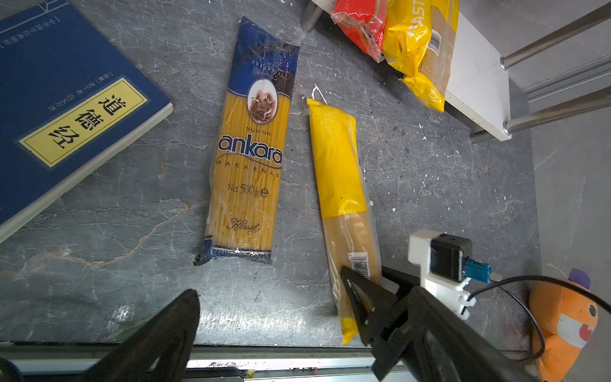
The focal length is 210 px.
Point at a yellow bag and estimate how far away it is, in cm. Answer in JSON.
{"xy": [421, 21], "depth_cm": 26.1}
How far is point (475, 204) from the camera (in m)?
0.480
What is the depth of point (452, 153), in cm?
46.7
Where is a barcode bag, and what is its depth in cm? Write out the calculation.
Position in the image: (348, 224)
Opposite edges: (322, 222), (372, 214)
Size in the image = sqrt((372 - 322)^2 + (222 - 214)^2) = 51 px
True size: about 7.4 cm
Distance from the camera = focal length * true size / size in the image = 210 * 7.4 / 51 = 30.5 cm
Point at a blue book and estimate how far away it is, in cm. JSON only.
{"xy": [81, 104], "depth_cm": 19.2}
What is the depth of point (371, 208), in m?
0.343
